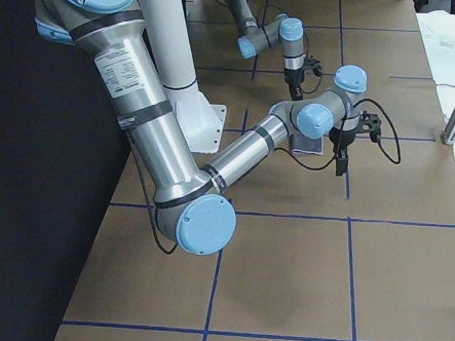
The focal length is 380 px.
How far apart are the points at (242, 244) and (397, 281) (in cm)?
47.8
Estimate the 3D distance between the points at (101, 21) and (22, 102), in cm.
52.0
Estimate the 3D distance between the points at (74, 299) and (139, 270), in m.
0.187
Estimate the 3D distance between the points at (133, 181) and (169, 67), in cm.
40.1
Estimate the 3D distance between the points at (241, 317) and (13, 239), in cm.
60.9
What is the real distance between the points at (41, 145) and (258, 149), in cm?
59.3
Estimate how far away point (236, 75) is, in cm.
169.3
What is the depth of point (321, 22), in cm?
196.3
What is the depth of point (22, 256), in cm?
98.8
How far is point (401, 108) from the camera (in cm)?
156.7
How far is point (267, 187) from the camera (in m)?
1.315
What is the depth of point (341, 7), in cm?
205.7
